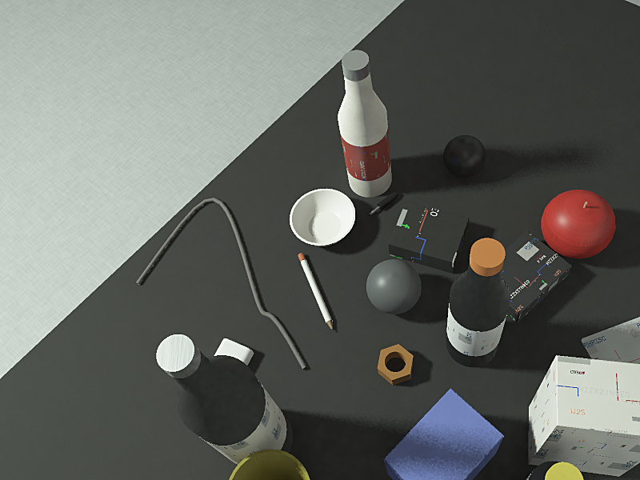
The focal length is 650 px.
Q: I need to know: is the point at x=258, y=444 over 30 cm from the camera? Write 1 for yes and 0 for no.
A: 1
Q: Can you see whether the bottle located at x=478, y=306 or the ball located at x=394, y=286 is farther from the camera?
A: The ball
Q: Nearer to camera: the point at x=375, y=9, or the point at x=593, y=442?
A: The point at x=593, y=442
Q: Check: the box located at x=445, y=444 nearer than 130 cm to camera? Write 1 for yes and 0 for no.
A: 1
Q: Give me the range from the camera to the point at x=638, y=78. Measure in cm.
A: ~93.3 cm
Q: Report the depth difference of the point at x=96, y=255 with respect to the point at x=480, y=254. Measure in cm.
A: ~131.2 cm
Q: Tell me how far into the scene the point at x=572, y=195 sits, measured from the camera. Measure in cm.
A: ~77.4 cm
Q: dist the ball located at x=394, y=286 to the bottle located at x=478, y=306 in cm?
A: ~14.5 cm
